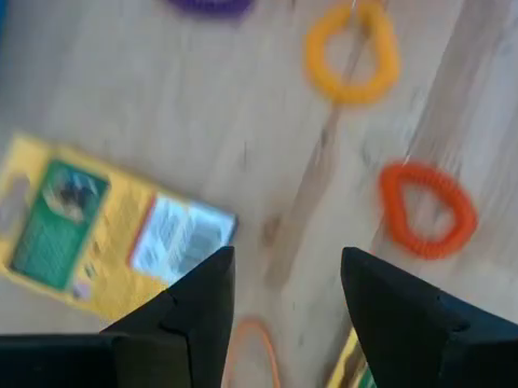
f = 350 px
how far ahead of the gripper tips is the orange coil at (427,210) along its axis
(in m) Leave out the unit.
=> 0.078
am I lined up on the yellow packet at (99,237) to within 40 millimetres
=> No
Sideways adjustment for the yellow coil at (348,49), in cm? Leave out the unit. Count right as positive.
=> 3.7
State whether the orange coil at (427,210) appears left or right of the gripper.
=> right
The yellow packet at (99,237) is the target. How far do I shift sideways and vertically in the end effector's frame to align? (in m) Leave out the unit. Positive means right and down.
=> (-0.090, 0.023)
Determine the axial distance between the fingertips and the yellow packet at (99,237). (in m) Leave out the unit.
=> 0.061
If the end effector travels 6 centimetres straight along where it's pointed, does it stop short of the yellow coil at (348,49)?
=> Yes
